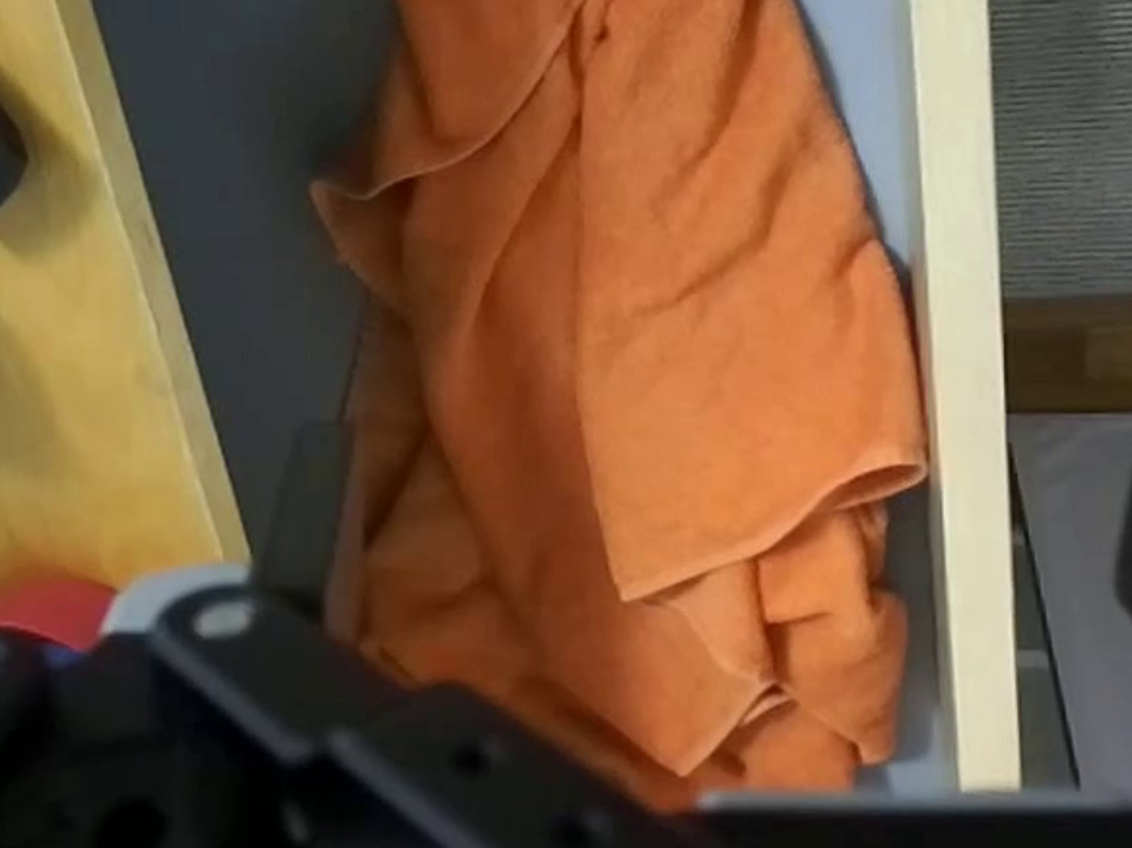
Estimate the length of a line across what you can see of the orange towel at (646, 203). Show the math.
Actual span ≈ 25.5 cm
Edges: (333, 235), (860, 182)
Span in the image = √((860 − 333)² + (235 − 182)²) = 530 px
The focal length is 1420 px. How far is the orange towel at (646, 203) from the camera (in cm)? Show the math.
Distance from the camera = focal length × actual span / span in the image = 1420 × 25.5 / 530 = 68.3 cm
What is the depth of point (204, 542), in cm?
55.3
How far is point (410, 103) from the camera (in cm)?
67.8
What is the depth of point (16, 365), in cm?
53.6
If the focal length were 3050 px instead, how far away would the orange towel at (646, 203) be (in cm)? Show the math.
Distance from the camera = focal length × actual span / span in the image = 3050 × 25.5 / 530 = 146.7 cm
